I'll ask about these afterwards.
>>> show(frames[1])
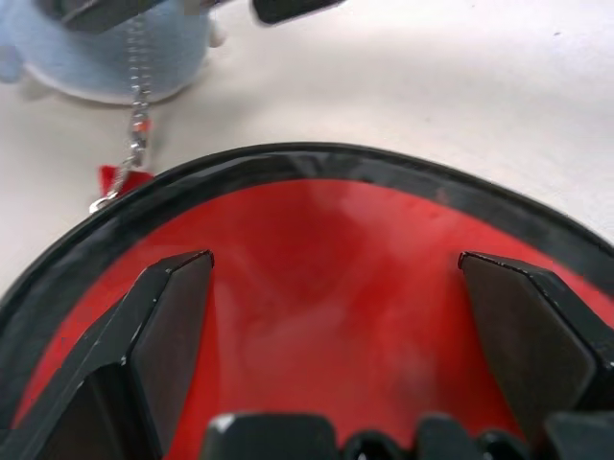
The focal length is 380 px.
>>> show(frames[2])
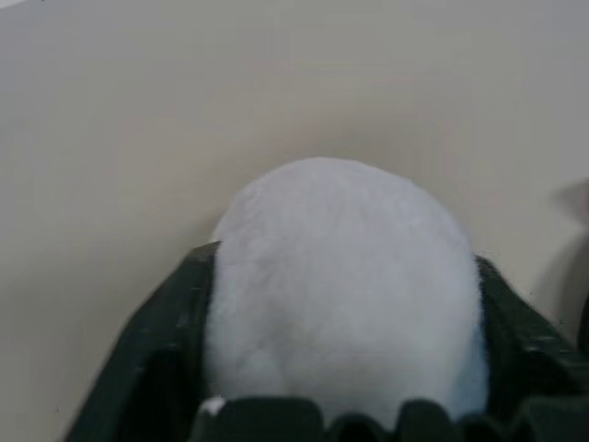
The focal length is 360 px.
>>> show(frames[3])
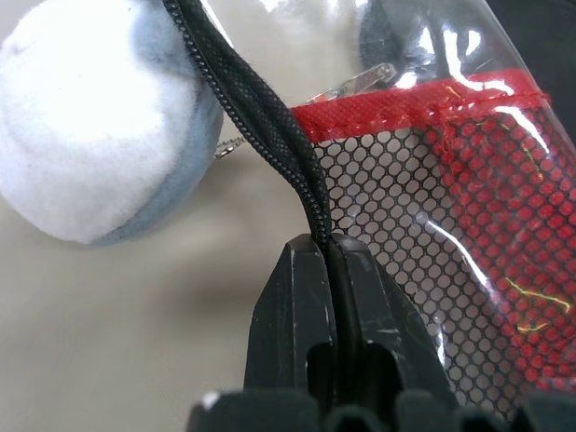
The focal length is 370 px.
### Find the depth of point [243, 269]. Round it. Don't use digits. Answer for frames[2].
seven centimetres

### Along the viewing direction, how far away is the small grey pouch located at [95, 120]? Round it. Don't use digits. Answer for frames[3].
nine centimetres

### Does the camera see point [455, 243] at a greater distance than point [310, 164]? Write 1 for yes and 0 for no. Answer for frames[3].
1

